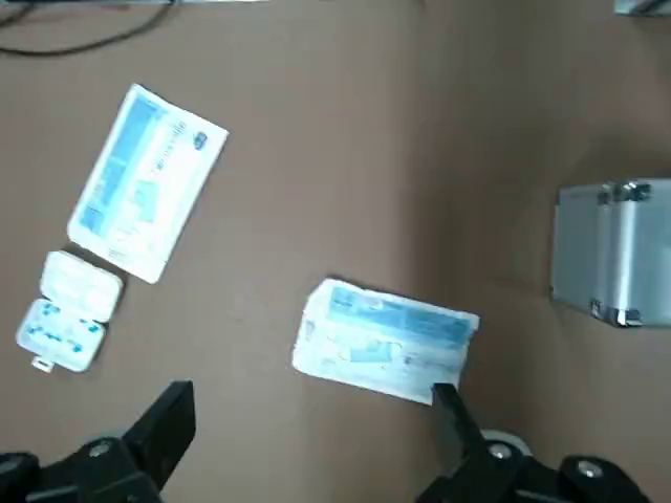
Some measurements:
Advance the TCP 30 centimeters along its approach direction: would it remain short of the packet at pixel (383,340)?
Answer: Yep
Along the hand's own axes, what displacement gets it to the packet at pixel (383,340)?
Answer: Move 0.066 meters right, 0.120 meters down and 0.412 meters forward.
